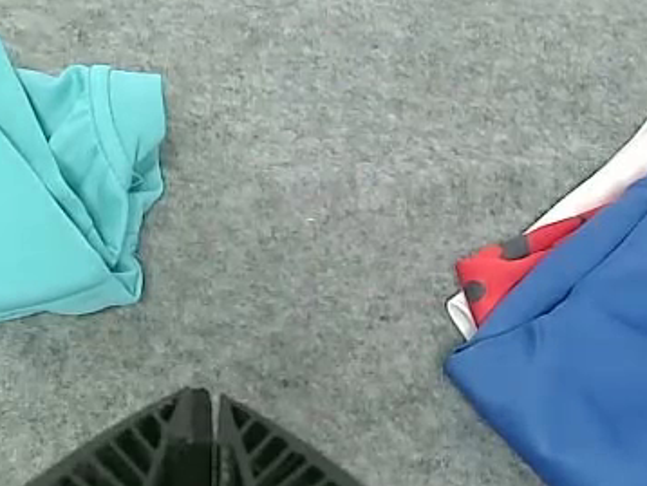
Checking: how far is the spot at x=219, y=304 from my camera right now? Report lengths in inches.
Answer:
Maybe 12.3 inches.
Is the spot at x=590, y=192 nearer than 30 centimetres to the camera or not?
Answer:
No.
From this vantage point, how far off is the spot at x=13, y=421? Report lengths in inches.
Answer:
It's roughly 10.4 inches from the lens.
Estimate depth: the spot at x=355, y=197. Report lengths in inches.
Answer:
About 14.1 inches from the camera.
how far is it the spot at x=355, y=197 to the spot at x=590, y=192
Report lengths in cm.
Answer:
About 11.7 centimetres, straight-line.
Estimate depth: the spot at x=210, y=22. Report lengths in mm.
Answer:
Roughly 382 millimetres from the viewpoint.
